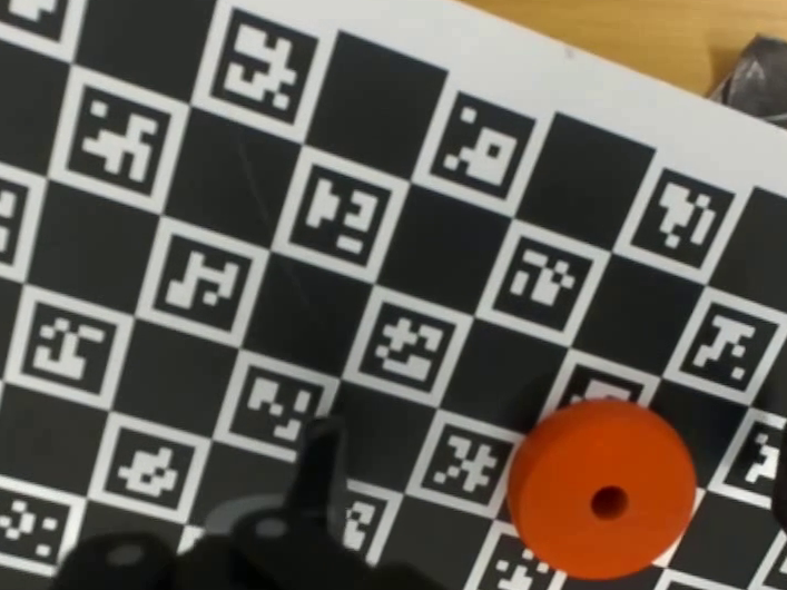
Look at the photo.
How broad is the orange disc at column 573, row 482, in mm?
37
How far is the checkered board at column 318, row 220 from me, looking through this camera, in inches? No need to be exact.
6
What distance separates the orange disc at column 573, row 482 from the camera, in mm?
156
